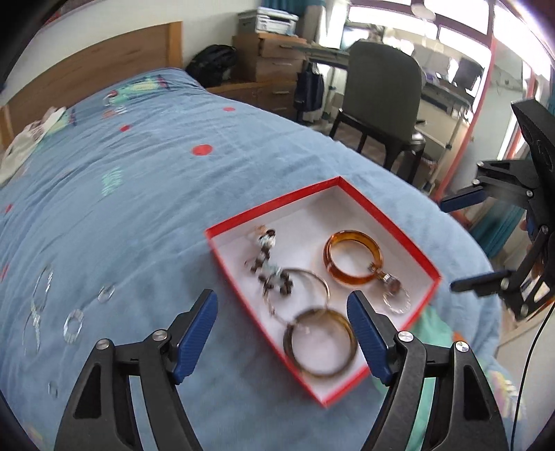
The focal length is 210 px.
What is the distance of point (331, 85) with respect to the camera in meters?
1.456

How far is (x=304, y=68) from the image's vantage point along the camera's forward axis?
140.9 cm

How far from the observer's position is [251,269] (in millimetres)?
233

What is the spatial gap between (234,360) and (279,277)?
0.332ft

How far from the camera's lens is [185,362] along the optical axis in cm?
6.5

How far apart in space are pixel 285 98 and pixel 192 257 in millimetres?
1789

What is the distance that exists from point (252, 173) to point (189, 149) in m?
0.173

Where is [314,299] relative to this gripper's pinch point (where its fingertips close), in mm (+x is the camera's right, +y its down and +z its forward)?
(35, 33, 90)

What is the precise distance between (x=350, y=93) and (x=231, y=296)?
1.093 m

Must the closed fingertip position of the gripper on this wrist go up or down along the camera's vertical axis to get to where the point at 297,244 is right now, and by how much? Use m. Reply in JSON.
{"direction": "up", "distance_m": 0.025}

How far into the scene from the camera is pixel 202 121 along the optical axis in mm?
503

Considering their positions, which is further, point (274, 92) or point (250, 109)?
point (274, 92)

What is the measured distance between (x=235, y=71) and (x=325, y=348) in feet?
6.321

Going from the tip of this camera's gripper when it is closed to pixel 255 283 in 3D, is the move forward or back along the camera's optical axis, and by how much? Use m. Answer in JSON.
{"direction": "forward", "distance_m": 0.093}

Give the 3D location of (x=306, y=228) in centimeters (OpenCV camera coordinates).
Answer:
(3.2, -1.0, 28.0)

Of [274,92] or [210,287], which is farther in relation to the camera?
[274,92]

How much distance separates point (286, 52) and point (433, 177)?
1.417 meters

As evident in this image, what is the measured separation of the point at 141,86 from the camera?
29.56 inches

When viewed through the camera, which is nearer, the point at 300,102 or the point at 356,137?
the point at 300,102

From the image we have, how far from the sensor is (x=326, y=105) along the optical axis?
161.8cm

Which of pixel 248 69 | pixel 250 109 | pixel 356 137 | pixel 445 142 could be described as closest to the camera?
pixel 250 109

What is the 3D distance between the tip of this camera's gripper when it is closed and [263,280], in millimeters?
90

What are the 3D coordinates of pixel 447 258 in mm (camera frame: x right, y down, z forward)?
(266, 36, 265)

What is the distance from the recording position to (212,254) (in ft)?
0.775

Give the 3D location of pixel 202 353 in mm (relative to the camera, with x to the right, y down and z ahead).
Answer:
(-73, 107, 166)

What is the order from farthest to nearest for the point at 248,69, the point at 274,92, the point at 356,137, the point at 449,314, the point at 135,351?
the point at 356,137 → the point at 274,92 → the point at 248,69 → the point at 449,314 → the point at 135,351

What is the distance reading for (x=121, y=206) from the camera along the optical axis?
0.270 metres
